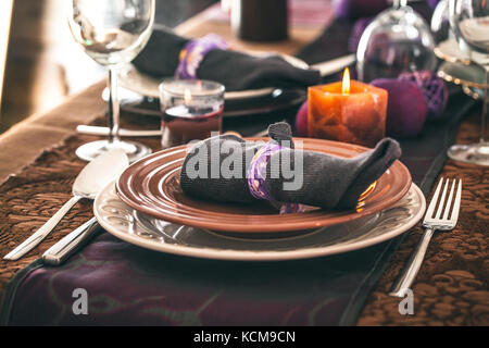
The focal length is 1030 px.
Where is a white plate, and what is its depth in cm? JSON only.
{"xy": [256, 245], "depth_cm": 80.5}
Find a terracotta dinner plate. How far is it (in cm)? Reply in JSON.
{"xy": [260, 216], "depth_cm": 79.9}
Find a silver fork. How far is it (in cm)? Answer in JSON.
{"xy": [429, 232], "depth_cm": 86.4}
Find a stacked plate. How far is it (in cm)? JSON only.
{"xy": [250, 226], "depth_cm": 77.5}
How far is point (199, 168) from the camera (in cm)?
85.5
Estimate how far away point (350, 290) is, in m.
0.772
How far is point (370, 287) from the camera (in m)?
0.775
